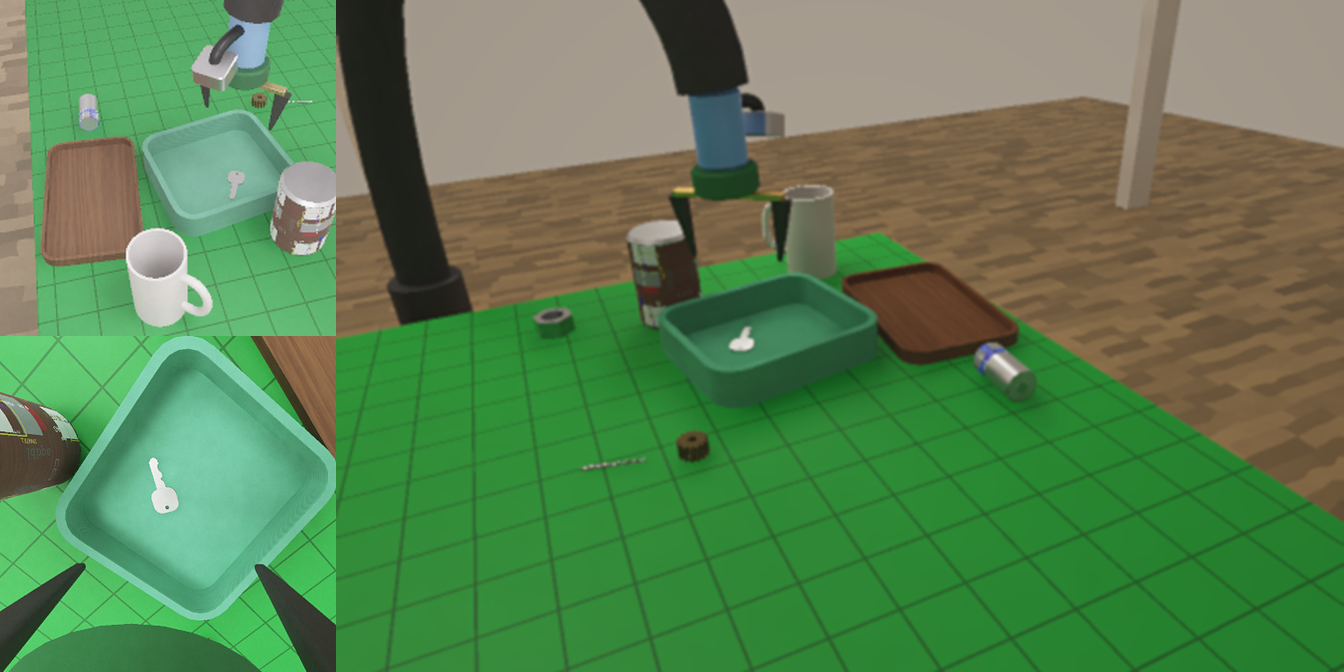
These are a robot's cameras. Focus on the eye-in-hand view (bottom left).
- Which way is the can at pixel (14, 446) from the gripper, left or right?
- Left.
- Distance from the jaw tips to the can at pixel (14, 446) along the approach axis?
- 2.5 cm.
